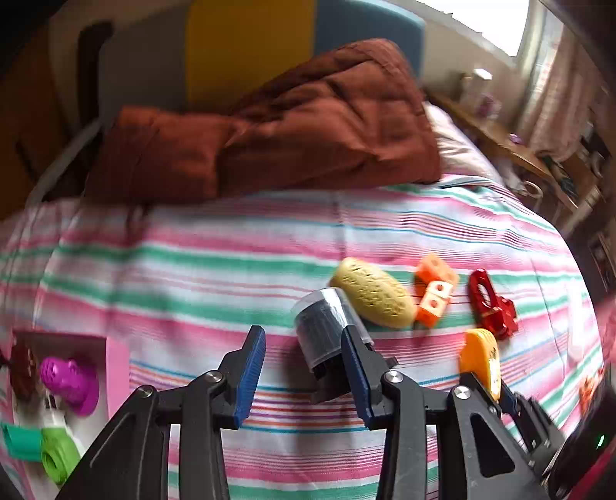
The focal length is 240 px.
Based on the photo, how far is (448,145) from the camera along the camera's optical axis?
348 millimetres

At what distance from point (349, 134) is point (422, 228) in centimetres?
13.1

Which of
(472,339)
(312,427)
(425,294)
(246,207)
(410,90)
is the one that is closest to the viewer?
(312,427)

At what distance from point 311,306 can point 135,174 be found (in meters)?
0.217

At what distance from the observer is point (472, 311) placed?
0.194 meters

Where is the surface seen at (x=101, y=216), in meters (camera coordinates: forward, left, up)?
(0.210, 0.249, 0.065)

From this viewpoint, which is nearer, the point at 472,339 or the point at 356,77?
the point at 472,339

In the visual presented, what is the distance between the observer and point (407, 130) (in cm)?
25.1

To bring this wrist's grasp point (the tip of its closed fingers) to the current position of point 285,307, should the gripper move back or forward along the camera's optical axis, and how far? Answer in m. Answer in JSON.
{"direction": "forward", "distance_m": 0.049}

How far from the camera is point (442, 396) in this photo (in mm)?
68

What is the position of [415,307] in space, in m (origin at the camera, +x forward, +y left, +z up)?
(0.171, -0.090, -0.031)

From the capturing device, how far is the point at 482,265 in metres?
0.224

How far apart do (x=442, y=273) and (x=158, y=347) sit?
246mm

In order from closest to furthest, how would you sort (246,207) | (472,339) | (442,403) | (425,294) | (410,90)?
(442,403)
(472,339)
(425,294)
(246,207)
(410,90)

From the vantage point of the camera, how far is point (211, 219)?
0.216 meters

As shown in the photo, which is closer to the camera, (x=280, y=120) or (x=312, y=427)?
(x=312, y=427)

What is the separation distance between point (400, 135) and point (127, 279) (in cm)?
34.5

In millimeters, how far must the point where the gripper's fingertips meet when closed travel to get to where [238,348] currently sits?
58

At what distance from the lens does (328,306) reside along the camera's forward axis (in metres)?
0.143

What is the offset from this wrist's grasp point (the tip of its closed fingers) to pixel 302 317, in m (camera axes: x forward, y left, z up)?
(0.015, 0.000, 0.005)

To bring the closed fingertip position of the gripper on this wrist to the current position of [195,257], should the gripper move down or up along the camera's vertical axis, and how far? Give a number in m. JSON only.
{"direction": "up", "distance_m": 0.045}

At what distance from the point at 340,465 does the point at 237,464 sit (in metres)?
0.070

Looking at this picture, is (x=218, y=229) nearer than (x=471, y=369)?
No

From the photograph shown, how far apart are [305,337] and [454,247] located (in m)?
0.209

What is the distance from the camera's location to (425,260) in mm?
195

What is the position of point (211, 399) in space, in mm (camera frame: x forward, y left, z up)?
(68, 31, -45)

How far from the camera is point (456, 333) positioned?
181 millimetres
